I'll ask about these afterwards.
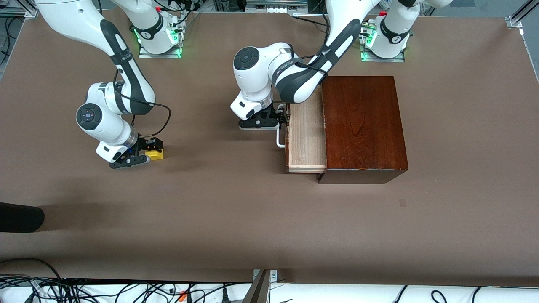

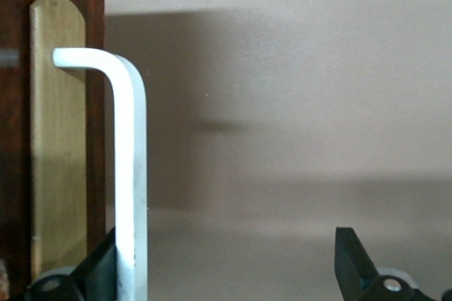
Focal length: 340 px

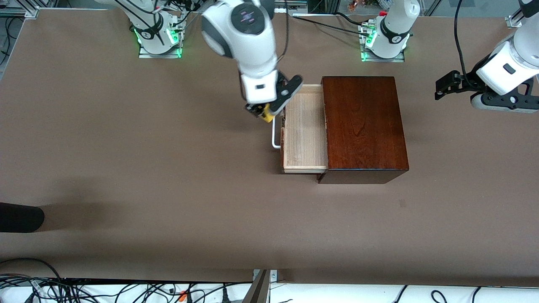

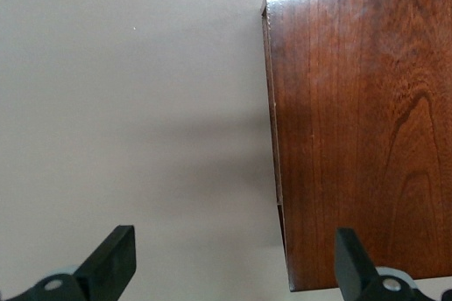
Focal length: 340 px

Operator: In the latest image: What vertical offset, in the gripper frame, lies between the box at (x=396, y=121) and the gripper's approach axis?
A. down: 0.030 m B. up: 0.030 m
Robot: B.
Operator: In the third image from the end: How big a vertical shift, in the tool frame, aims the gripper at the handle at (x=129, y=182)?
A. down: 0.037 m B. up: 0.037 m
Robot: B.
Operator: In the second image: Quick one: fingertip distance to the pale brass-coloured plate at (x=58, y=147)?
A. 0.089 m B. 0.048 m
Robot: A.
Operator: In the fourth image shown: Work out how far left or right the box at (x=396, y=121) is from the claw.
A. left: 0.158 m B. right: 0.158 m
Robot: B.
